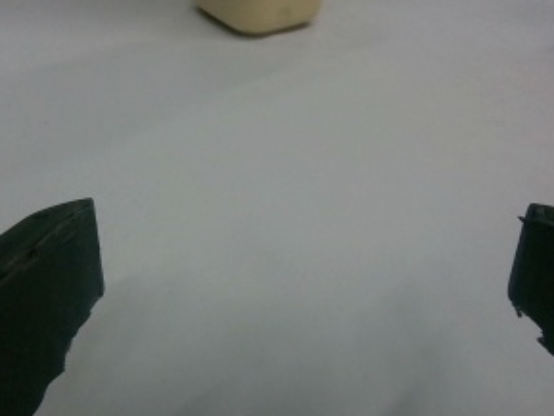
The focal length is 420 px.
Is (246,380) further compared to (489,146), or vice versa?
(489,146)

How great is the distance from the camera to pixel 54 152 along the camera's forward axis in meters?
0.187

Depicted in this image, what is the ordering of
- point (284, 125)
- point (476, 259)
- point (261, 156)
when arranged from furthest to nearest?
point (284, 125), point (261, 156), point (476, 259)

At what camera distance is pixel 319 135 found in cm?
22.2

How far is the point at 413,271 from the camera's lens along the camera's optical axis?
0.540 ft

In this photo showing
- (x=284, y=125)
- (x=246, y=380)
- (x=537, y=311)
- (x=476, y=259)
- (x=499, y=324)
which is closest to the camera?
(x=537, y=311)

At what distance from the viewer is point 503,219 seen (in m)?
0.192

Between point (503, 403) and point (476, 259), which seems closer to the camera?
point (503, 403)

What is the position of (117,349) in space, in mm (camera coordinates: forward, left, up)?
(128, 49, -44)

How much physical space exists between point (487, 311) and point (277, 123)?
134 millimetres

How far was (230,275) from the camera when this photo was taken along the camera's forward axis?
15.2 centimetres

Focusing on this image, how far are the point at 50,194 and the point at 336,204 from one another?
121mm

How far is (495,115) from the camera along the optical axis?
0.259m

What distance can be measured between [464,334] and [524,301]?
7.0cm

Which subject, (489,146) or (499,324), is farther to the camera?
(489,146)

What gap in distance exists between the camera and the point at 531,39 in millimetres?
362

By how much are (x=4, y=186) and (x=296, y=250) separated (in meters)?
0.123

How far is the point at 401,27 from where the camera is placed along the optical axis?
0.345 meters

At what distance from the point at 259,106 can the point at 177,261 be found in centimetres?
11.5

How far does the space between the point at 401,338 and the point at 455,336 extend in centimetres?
2.0

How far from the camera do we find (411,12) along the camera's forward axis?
0.375 metres

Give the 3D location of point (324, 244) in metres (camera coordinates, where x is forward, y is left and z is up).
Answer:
(0.168, -0.019, -0.015)

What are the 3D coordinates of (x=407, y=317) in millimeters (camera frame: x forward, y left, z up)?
(149, -46, -39)
